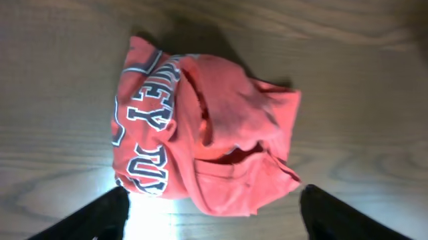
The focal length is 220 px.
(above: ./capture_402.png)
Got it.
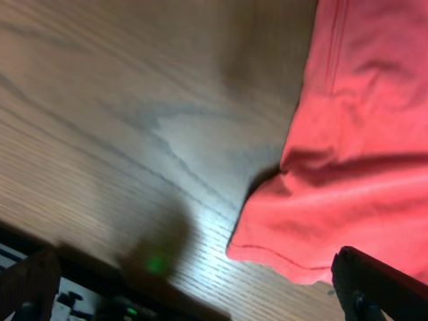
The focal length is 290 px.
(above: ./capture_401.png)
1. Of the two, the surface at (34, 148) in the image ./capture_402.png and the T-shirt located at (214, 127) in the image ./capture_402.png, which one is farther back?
The surface at (34, 148) in the image ./capture_402.png
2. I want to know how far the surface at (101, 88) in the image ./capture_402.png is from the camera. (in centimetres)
Approximately 25.0 cm
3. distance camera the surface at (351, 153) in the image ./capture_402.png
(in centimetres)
Approximately 36.6 cm
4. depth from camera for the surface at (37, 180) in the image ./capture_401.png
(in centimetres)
Approximately 26.6 cm
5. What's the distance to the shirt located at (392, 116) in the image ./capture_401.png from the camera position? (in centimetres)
Approximately 21.8 cm
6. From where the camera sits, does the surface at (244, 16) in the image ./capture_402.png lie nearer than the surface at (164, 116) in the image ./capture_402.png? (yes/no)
No
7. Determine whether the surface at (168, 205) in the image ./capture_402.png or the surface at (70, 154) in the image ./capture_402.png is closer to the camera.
The surface at (70, 154) in the image ./capture_402.png
